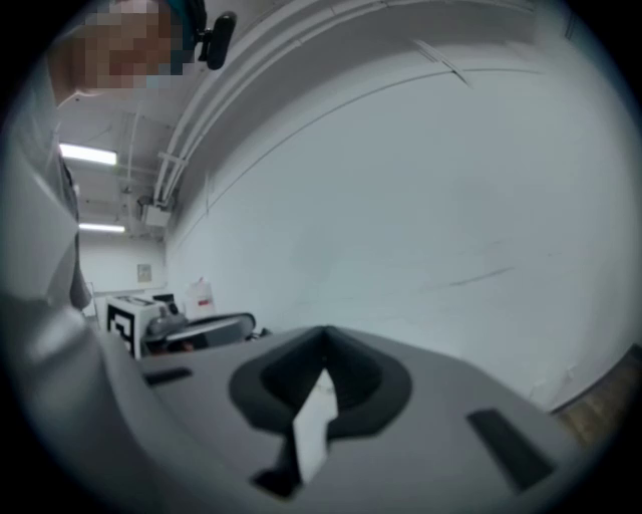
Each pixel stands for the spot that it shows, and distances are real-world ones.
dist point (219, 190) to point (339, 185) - 141.4 centimeters
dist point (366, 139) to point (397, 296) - 75.5 centimeters
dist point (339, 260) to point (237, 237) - 89.8 centimeters
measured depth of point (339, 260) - 70.2 centimeters
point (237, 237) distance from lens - 111.9 centimeters
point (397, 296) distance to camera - 57.2 centimeters
